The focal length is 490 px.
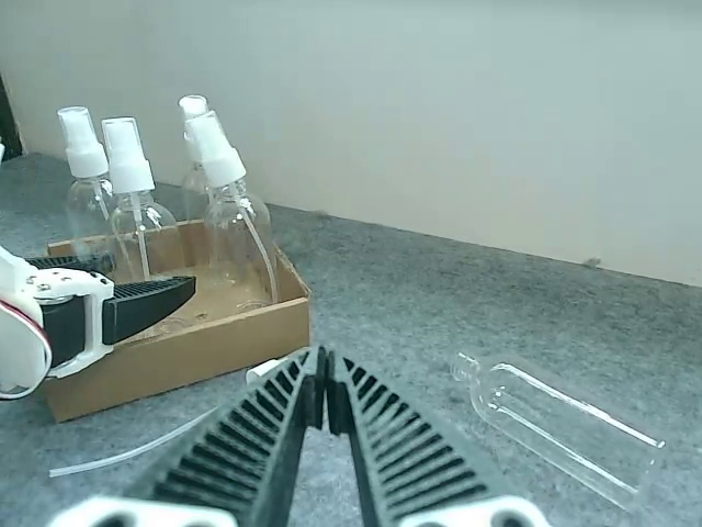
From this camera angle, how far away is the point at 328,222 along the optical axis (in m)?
0.51

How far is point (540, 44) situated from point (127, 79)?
43.1 centimetres

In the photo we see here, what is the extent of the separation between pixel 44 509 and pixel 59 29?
0.53 metres

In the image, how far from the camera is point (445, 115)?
42.9 cm

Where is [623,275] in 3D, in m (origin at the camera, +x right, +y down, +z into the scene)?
(0.224, 0.009, 0.428)

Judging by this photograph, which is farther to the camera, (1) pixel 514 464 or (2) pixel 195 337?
(2) pixel 195 337

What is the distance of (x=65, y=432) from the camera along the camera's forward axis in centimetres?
27.1

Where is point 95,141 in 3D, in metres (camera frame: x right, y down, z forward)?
(-0.173, -0.080, 0.321)

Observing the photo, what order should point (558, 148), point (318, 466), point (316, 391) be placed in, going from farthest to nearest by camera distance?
point (558, 148) → point (318, 466) → point (316, 391)

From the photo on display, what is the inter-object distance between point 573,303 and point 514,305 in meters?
0.05

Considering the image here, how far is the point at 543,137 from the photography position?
1.334 feet

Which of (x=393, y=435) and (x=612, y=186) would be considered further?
(x=612, y=186)

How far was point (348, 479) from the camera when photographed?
0.25 m

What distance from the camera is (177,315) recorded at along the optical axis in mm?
362

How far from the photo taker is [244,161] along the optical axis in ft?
1.76

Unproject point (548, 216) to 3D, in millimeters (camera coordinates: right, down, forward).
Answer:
(163, -42, 435)

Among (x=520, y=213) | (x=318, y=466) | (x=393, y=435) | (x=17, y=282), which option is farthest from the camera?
(x=520, y=213)

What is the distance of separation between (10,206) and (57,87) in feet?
0.54

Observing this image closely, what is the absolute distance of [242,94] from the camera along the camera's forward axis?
1.639 ft

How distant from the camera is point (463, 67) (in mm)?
406

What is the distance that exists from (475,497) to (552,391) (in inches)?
9.78

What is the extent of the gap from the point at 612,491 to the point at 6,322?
11.42 inches

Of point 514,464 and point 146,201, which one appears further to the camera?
point 146,201
